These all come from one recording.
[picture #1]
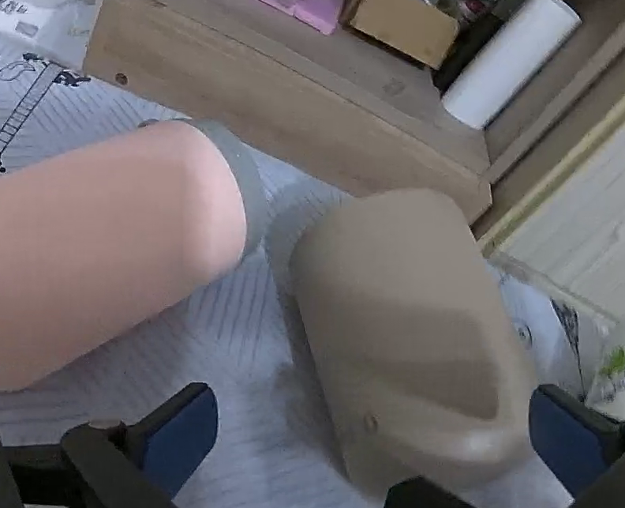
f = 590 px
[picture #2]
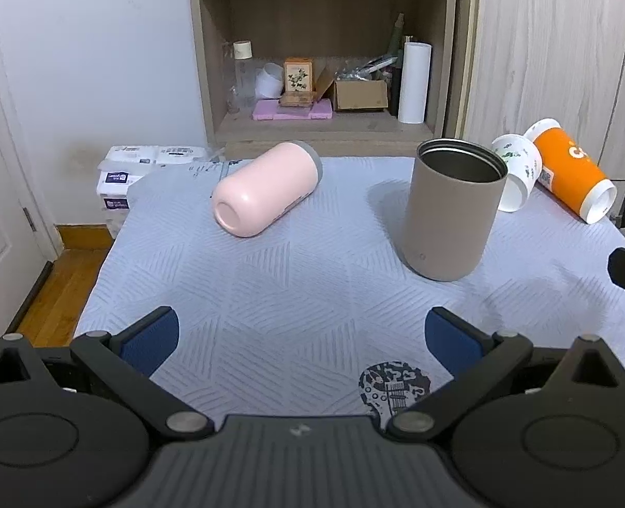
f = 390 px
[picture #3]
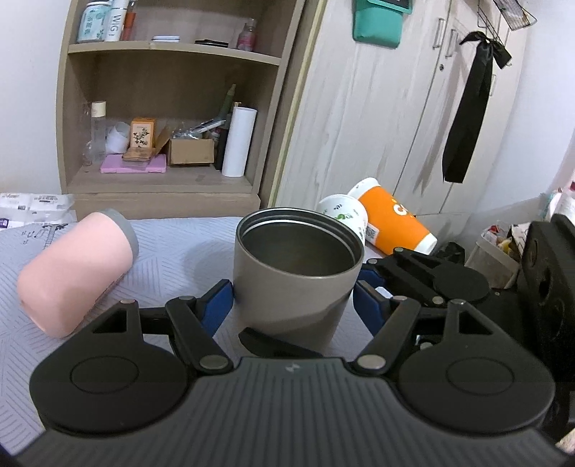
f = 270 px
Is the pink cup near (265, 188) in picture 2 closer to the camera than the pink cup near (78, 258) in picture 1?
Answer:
no
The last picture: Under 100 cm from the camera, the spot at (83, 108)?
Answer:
yes
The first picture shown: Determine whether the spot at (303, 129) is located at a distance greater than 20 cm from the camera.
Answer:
yes
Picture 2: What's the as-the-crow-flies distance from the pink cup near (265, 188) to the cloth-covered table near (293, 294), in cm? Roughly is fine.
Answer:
about 10 cm
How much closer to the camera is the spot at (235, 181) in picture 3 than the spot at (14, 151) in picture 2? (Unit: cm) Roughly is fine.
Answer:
39 cm
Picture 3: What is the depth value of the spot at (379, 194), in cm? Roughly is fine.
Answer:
about 37 cm
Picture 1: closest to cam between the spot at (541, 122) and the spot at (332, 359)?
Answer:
the spot at (332, 359)
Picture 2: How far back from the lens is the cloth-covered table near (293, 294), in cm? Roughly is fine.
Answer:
about 31 cm
